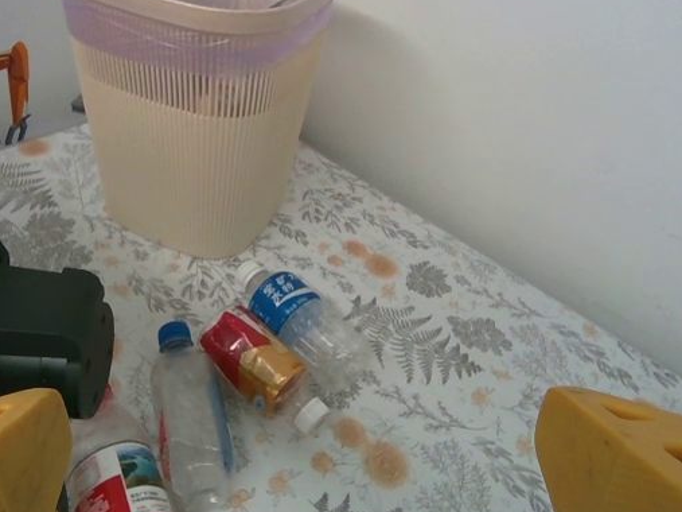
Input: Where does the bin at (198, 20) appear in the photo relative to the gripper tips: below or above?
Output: Above.
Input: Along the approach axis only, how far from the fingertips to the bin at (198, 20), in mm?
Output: 382 mm.
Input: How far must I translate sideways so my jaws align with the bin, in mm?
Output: Left 82 mm.
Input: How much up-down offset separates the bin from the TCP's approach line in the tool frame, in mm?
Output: Up 29 mm.
